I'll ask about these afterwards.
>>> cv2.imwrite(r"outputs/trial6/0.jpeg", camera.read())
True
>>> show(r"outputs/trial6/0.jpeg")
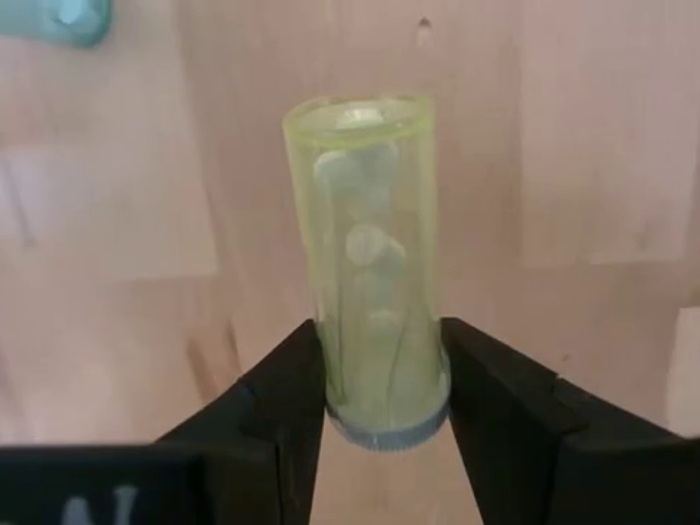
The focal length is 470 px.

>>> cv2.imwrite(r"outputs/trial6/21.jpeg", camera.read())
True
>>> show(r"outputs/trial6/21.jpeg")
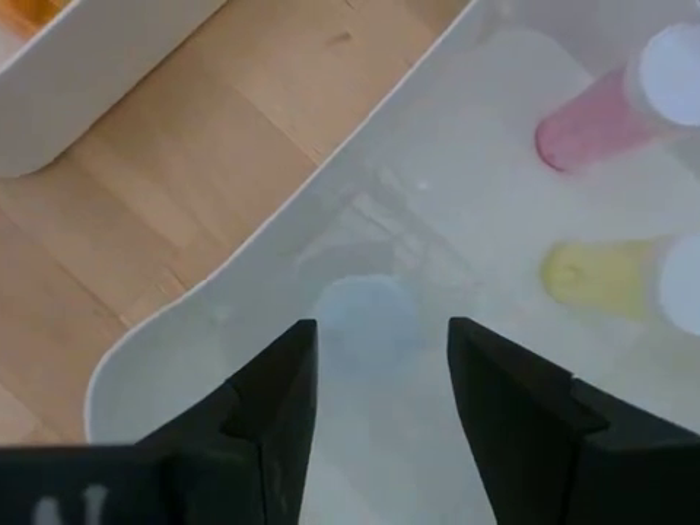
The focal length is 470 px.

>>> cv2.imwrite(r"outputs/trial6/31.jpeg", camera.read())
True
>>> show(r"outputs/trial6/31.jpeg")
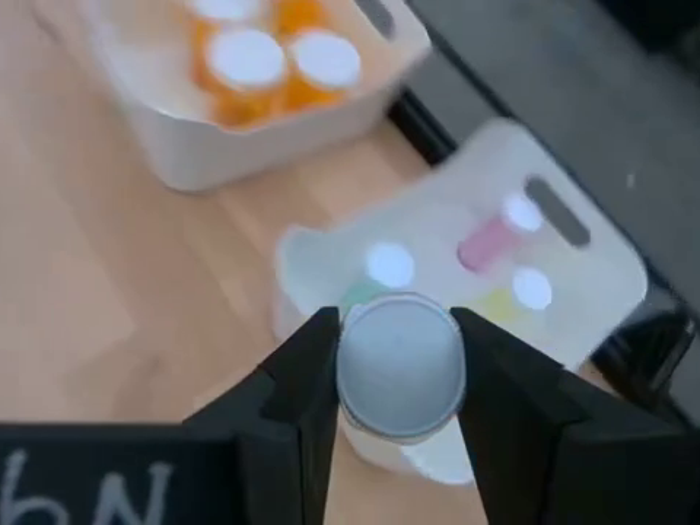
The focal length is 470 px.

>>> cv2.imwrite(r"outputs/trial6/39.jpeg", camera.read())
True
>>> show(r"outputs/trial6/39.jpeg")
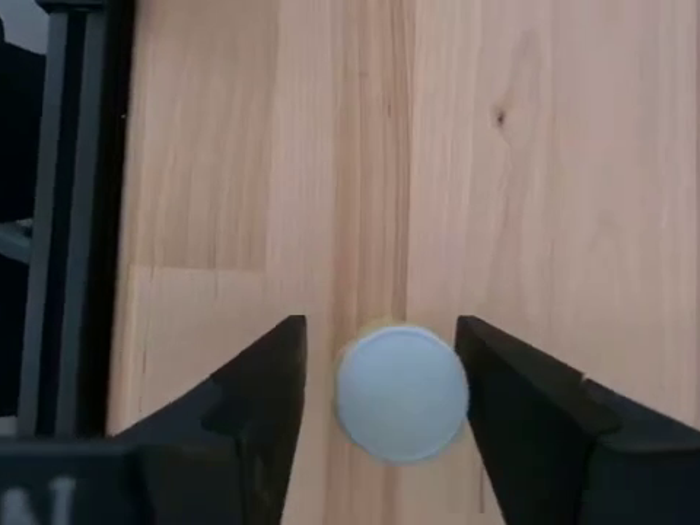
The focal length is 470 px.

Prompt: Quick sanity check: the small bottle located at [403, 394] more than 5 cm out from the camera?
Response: yes

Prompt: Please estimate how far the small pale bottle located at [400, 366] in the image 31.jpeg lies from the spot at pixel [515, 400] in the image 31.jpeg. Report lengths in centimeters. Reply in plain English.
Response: Between the small pale bottle located at [400, 366] in the image 31.jpeg and the spot at pixel [515, 400] in the image 31.jpeg, the distance is 2.7 cm.

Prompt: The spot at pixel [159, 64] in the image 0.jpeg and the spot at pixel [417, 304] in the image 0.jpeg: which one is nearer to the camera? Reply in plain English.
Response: Looking at the spot at pixel [159, 64] in the image 0.jpeg and the spot at pixel [417, 304] in the image 0.jpeg, what sits nearer the lens is the spot at pixel [417, 304] in the image 0.jpeg.

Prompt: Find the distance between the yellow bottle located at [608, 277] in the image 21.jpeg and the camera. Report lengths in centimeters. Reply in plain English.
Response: Relative to the camera, the yellow bottle located at [608, 277] in the image 21.jpeg sits at a depth of 14.0 cm.

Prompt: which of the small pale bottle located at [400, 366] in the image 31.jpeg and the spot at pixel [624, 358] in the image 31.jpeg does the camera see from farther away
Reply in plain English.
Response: Of the small pale bottle located at [400, 366] in the image 31.jpeg and the spot at pixel [624, 358] in the image 31.jpeg, the more remote from the camera is the spot at pixel [624, 358] in the image 31.jpeg.

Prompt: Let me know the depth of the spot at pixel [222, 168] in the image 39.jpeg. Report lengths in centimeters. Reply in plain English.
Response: The scene depth at the spot at pixel [222, 168] in the image 39.jpeg is 15.9 cm.

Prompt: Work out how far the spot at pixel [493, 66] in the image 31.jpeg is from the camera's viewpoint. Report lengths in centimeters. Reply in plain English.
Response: From where the picture was taken, the spot at pixel [493, 66] in the image 31.jpeg is about 142.4 cm away.

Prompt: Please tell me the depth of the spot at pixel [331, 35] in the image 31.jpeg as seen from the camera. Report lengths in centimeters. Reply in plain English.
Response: The distance between the lens and the spot at pixel [331, 35] in the image 31.jpeg is 32.6 cm.

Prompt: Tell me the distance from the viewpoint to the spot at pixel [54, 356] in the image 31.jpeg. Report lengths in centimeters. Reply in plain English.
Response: From the lens, the spot at pixel [54, 356] in the image 31.jpeg is about 24.8 cm away.

